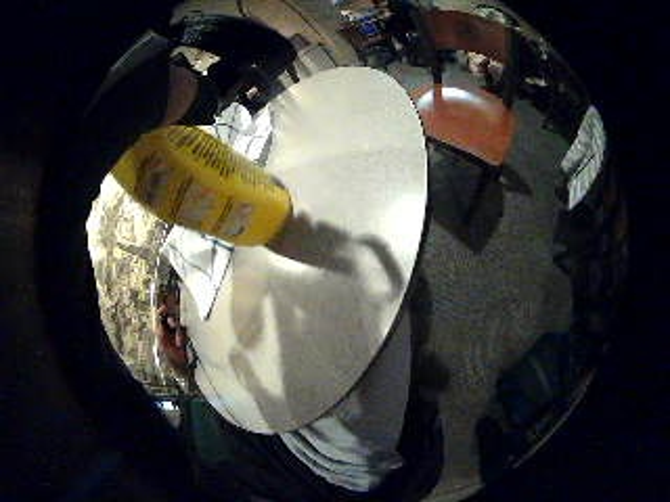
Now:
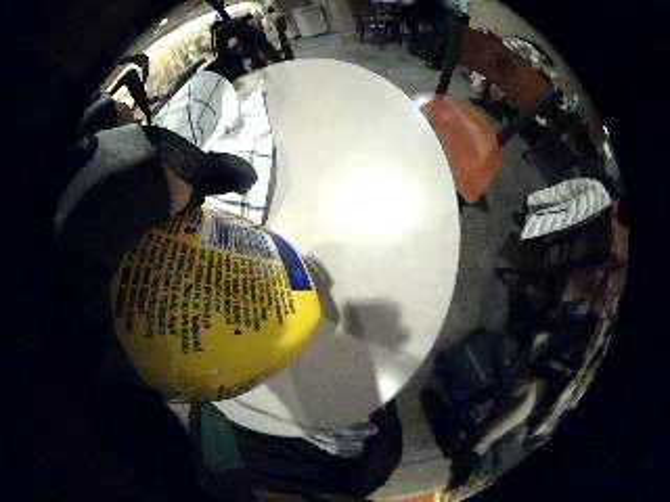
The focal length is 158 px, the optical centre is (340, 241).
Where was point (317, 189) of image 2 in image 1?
[292, 138]
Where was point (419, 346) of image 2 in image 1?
[395, 236]
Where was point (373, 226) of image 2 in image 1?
[328, 137]
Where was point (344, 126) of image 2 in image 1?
[316, 101]
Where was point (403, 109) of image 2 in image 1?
[358, 75]
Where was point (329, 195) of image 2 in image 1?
[300, 137]
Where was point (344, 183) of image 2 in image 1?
[310, 126]
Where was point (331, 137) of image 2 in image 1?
[307, 110]
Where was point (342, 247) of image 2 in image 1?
[303, 161]
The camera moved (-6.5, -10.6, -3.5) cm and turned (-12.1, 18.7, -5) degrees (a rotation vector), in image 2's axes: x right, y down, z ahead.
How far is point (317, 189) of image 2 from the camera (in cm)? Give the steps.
Same point in image 1: (292, 138)
Lens distortion: too large to triangulate
Depth by eye ≈ 14.1 cm
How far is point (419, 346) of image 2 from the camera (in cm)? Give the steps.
Same point in image 1: (395, 236)
Lens distortion: too large to triangulate
Depth by eye ≈ 11.0 cm
